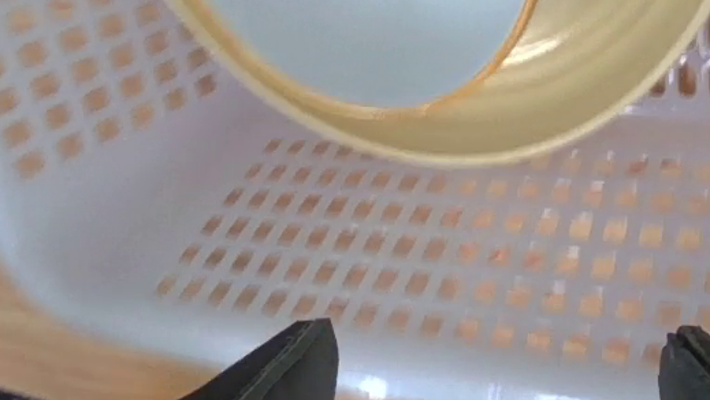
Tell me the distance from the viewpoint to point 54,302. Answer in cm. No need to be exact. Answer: Point 54,302 sits about 30 centimeters away.
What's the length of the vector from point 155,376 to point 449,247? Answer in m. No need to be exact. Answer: Roughly 0.27 meters in a straight line.
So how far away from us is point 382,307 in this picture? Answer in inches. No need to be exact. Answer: About 10 inches.
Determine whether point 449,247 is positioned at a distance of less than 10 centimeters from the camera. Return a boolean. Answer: False
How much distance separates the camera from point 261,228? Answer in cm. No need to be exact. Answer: Looks like 29 centimeters.
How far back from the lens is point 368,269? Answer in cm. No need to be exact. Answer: It's roughly 26 centimeters from the lens.
